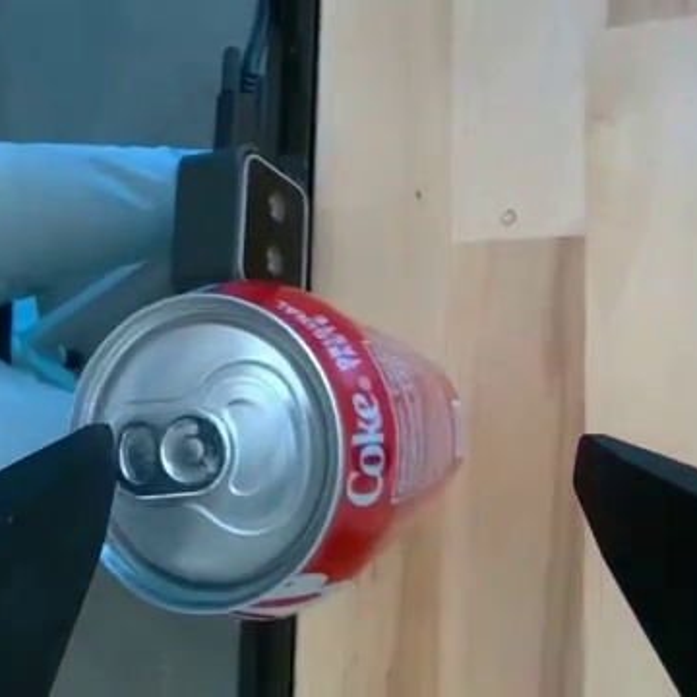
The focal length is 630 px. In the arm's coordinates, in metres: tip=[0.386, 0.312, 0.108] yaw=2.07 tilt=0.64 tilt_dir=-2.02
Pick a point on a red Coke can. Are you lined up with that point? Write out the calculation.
Red Coke can: at (250, 465)
Spot straight below the gripper: (361, 456)
Gap right in the image ≈ -0.016 m
Gap up in the image ≈ -0.003 m
Image right, in the arm's axes = (cos(yaw), sin(yaw)) = (cos(2.07), sin(2.07)) = (-0.479, 0.878)
Image up, in the arm's axes = (-sin(yaw), cos(yaw)) = (-0.878, -0.479)
Move = gap right × image right + gap up × image up = -0.016 × (-0.479, 0.878) + (-0.003) × (-0.878, -0.479) = (0.010, -0.013) m
Goal = tip + move = (0.386, 0.312) + (0.010, -0.013) = (0.396, 0.299) m
Distance to move = √(0.010² + (-0.013)²) = 0.016 m
Lined up (within 0.02 m)? 0.016 < 0.02, so yes
